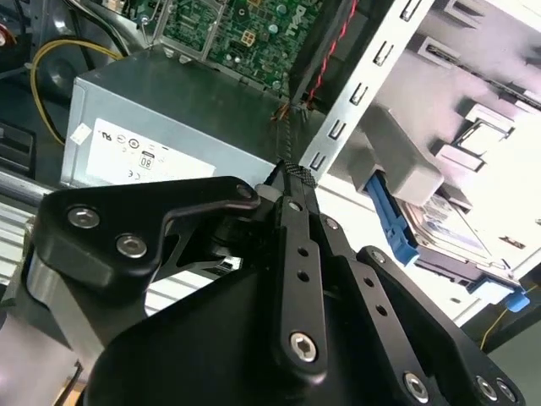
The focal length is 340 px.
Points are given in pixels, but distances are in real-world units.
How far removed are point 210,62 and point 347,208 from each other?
0.768ft

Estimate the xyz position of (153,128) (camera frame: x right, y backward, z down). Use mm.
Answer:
(-71, -206, -45)

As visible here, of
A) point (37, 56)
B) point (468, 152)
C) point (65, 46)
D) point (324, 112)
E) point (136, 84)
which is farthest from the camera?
point (468, 152)

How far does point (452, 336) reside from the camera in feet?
0.29

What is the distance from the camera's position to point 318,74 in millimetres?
182

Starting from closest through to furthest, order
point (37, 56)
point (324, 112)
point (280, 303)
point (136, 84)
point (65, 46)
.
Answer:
1. point (280, 303)
2. point (324, 112)
3. point (136, 84)
4. point (37, 56)
5. point (65, 46)

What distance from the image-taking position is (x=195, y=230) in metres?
0.10

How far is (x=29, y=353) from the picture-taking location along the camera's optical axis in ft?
1.16

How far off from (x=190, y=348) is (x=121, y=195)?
4.4cm

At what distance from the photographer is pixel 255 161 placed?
0.21m

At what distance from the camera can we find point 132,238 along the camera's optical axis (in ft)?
0.24

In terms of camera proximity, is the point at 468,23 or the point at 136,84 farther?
the point at 468,23

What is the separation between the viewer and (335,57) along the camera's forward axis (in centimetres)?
17.7

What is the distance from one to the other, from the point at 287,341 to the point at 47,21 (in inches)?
14.85

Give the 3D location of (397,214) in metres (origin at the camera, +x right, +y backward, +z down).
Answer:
(0.110, -0.286, 0.011)

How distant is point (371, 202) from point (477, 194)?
126 mm

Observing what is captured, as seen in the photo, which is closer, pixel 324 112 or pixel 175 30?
pixel 324 112

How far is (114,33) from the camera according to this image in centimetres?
30.0

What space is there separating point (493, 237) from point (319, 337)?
468 millimetres

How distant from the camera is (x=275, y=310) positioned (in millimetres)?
69

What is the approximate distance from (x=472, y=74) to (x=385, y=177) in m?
0.13

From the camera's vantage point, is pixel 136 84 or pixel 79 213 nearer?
pixel 79 213

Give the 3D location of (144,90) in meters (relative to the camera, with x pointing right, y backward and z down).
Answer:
(-0.081, -0.217, -0.073)
